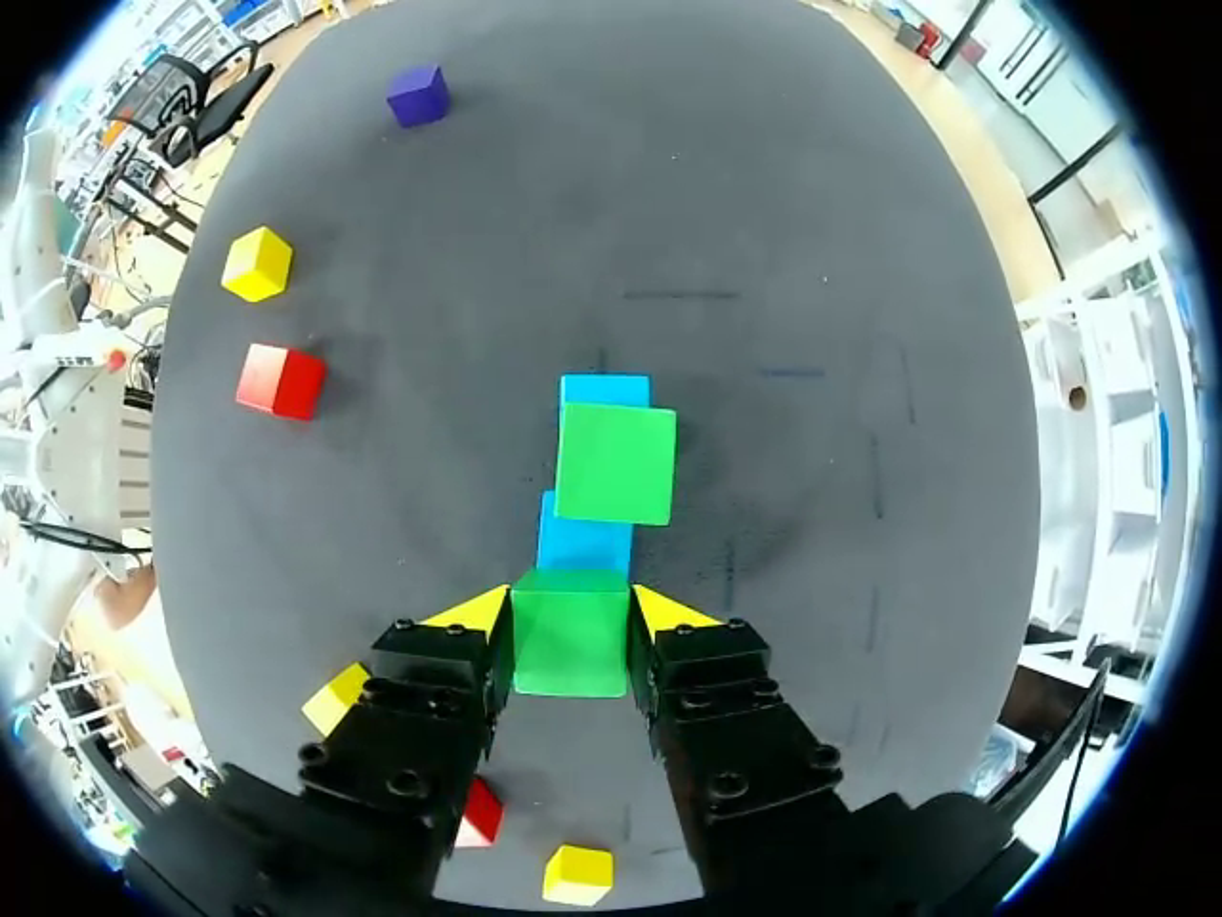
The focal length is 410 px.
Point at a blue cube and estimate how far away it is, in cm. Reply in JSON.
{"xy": [569, 543], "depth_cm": 12.6}
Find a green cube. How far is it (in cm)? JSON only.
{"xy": [617, 449], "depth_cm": 10.1}
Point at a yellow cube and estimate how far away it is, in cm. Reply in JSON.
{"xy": [270, 249], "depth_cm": 15.1}
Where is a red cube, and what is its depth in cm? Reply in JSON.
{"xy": [281, 381], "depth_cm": 13.7}
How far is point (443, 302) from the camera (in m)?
0.17
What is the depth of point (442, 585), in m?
0.15
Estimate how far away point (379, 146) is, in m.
0.18
